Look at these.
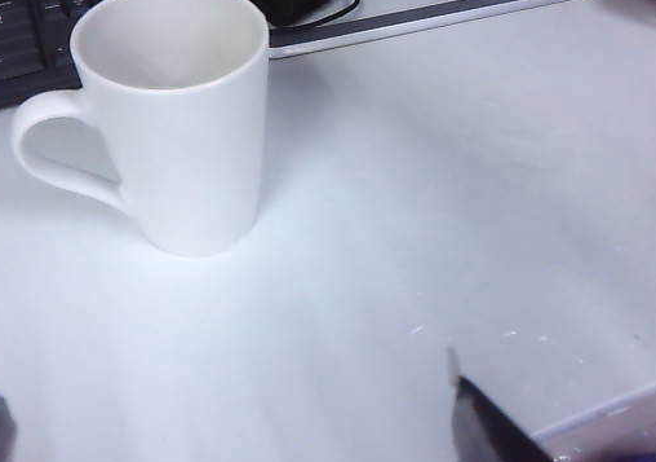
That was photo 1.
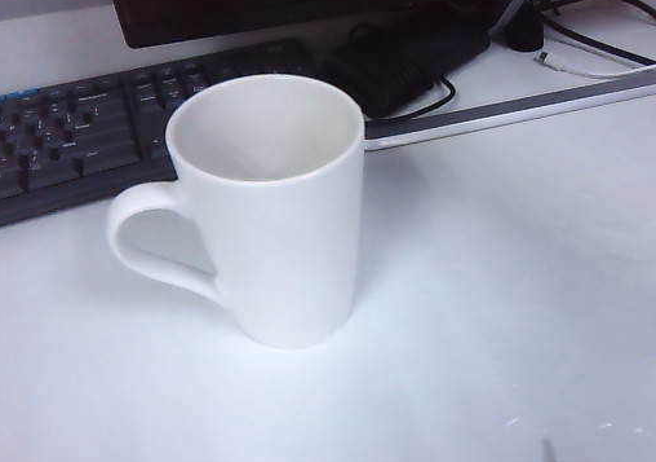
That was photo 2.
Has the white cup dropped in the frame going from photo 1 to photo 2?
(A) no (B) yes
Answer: B
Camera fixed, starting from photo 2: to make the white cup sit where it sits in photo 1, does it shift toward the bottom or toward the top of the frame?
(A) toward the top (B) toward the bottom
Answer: A
